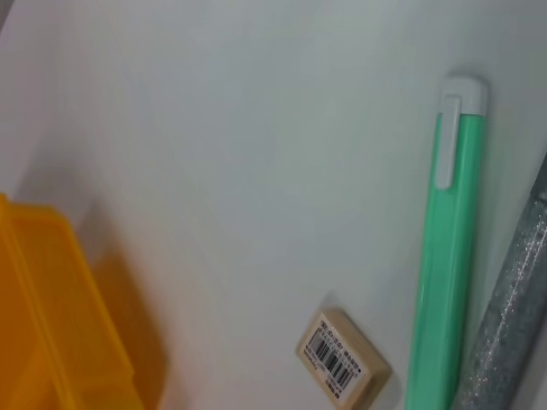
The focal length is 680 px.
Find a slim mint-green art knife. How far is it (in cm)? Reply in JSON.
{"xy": [436, 353], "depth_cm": 21.4}
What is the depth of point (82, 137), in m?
0.424
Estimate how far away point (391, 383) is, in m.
0.238
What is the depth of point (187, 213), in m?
0.337
